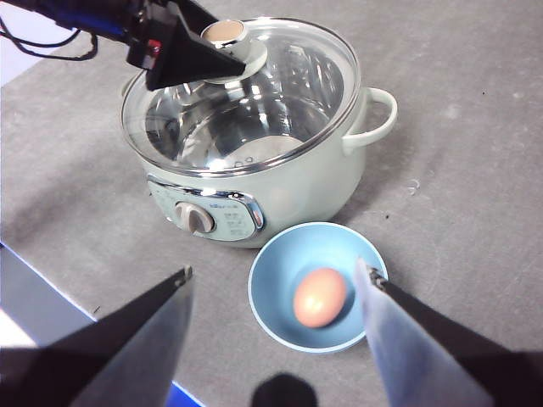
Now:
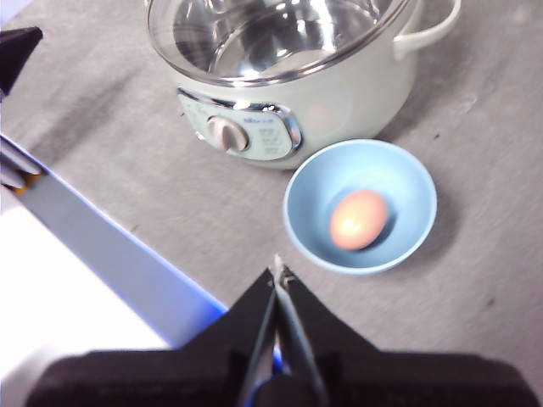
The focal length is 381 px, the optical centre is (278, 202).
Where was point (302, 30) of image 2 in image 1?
[264, 122]
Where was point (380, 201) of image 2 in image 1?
[340, 279]
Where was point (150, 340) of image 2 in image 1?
out of view
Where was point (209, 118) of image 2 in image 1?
[176, 203]
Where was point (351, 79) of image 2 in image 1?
[308, 170]
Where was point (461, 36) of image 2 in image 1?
[403, 129]
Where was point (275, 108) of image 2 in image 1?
[239, 195]
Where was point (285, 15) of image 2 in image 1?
[248, 108]
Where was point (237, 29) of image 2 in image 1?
[203, 120]
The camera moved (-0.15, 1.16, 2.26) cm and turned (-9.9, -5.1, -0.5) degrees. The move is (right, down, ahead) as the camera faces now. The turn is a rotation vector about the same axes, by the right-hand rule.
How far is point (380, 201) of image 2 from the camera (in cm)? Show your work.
Same point in image 1: (340, 279)
Lens distortion: small
Without the rotation = (340, 279) rotated by (9.9, 5.1, 0.5) degrees = (374, 214)
Parallax in y = 214 - 201 = 13 px
Pixels from centre = 214 - 202 = 12 px
Depth = (focal length · move down - pixels from centre · move ahead) / parallax = (381 · 1.16 - 12 · 2.26) / 13 = (441.96 - 27.12) / 13 = 414.84 / 13 = 31.9 cm
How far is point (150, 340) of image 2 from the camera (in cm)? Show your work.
Same point in image 1: out of view, so can't triangulate
Depth by eye ≈ 35.7 cm
